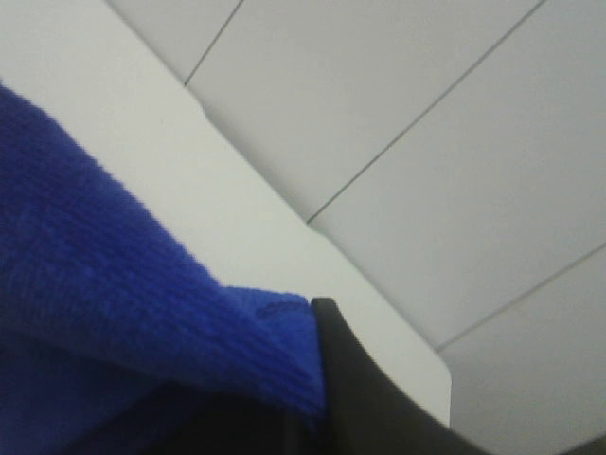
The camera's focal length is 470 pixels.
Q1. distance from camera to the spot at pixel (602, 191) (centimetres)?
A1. 55.7

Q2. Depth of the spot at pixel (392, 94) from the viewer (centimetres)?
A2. 60.2

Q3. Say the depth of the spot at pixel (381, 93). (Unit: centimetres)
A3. 60.7

